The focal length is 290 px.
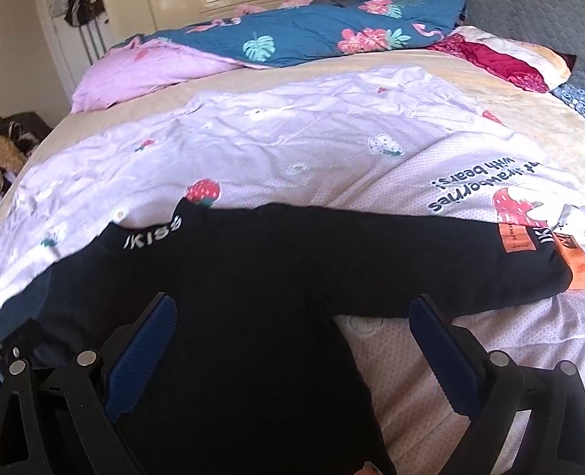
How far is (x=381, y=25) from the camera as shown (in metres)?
0.798

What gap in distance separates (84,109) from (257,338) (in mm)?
1414

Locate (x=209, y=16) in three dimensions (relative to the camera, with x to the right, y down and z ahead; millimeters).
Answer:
(-738, -1924, 1895)

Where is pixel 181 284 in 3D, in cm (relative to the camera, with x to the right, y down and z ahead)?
(-12.2, 5.3, 29.8)

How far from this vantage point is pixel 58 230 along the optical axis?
39.9cm

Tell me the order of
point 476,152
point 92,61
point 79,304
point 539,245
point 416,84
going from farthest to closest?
point 92,61
point 416,84
point 476,152
point 79,304
point 539,245

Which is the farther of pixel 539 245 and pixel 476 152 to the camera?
pixel 476 152

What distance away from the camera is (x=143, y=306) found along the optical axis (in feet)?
0.933

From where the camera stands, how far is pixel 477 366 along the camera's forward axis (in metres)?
0.063

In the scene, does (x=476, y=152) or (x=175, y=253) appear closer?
(x=175, y=253)

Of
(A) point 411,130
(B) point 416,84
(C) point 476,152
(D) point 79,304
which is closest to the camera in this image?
(D) point 79,304

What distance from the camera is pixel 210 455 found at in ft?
0.565

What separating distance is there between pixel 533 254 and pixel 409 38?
39.41 inches

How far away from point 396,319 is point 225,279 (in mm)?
174

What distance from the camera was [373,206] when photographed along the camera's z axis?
34.7 cm

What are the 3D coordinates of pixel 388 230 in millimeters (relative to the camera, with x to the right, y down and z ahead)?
(107, -7, 311)

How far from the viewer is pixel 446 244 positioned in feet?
0.927

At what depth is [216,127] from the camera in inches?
21.73

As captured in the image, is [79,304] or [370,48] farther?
[370,48]

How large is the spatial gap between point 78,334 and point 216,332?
185 mm

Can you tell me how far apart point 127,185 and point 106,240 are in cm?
15.7

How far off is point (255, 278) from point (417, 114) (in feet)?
1.460

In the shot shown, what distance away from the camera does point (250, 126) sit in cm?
53.4
